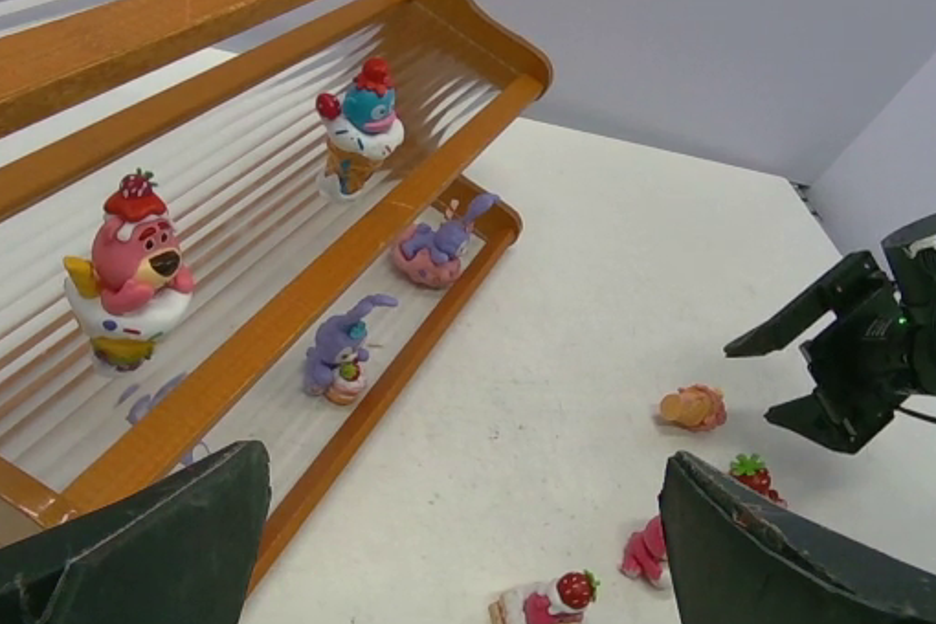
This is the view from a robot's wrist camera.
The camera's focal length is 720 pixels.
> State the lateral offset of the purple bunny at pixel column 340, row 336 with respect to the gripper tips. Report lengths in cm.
9.2 left
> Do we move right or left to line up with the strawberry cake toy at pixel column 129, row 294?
left
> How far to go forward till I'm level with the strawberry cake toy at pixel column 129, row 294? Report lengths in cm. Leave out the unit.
9.2
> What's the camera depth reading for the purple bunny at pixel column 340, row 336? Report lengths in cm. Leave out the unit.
46.5
